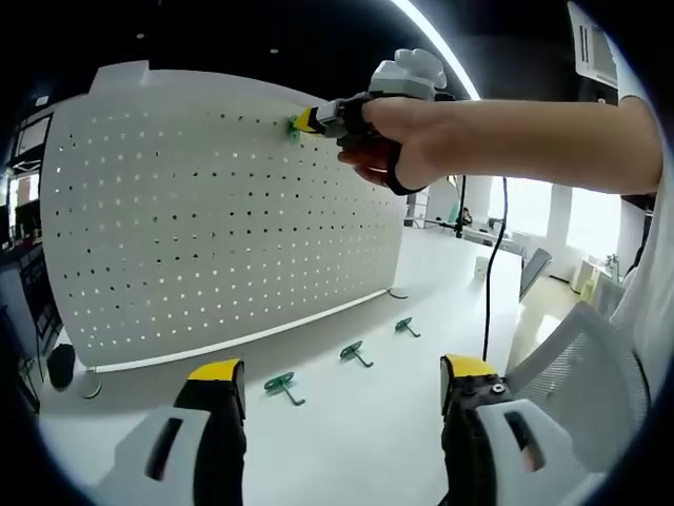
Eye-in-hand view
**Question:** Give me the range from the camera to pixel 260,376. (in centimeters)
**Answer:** ~25.9 centimeters

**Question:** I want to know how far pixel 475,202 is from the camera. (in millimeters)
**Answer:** ~4417 millimeters

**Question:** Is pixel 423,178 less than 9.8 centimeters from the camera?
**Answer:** nope

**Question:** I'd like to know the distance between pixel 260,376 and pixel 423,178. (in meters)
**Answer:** ~0.302 meters

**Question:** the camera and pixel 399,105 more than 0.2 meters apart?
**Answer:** nope

